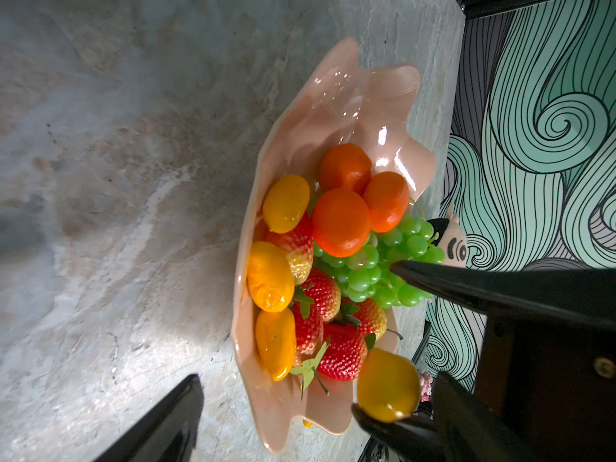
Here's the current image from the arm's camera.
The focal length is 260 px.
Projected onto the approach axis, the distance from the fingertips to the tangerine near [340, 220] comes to 92 millimeters.
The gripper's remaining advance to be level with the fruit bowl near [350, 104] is 133 millimeters.
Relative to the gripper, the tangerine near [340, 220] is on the right.
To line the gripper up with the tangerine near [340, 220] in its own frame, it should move 16 millimeters right and 21 millimeters up.
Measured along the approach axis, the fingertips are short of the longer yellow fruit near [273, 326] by 45 millimeters.
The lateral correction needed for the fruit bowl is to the right.
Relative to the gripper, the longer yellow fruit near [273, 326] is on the left.
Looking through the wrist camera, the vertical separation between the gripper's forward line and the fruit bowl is 83 millimeters up.
